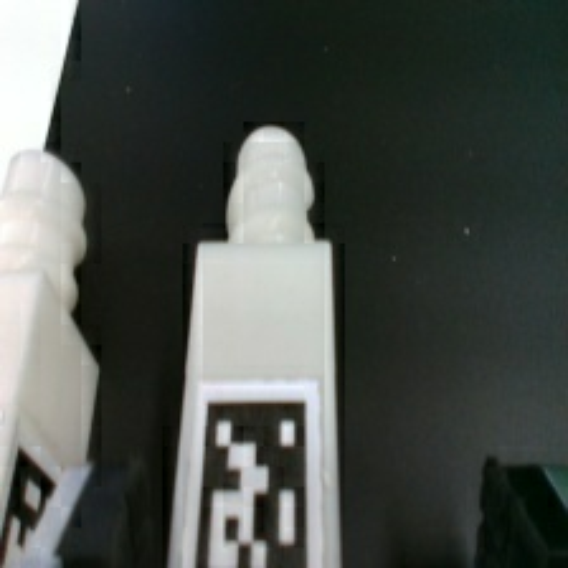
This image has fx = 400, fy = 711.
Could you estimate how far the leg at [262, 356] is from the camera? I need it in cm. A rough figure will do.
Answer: 8cm.
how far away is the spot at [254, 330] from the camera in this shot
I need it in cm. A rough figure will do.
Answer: 8cm.
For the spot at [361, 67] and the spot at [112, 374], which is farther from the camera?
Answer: The spot at [361, 67].
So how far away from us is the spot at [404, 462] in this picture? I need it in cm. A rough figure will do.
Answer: 11cm.
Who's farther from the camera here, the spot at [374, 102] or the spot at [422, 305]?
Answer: The spot at [374, 102].
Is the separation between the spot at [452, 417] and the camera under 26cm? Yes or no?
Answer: Yes.
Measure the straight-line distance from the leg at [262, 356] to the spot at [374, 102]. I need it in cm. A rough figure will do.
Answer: 8cm.
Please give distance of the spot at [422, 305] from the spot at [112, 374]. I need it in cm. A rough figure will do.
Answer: 9cm.
